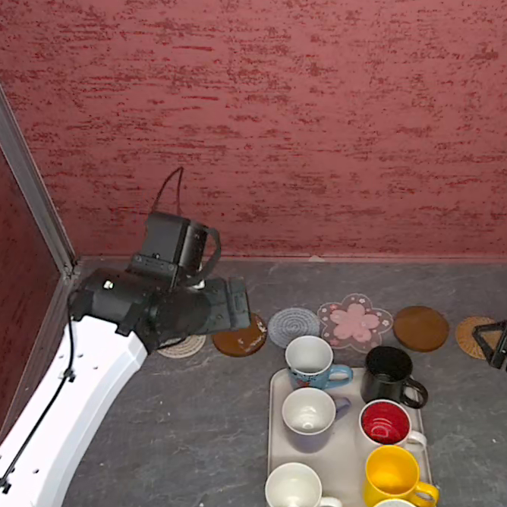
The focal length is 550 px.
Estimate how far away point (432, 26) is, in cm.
86.3
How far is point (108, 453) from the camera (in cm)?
94.6
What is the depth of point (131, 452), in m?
0.958
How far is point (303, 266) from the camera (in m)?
1.246
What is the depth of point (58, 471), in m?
0.447
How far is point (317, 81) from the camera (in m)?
0.937
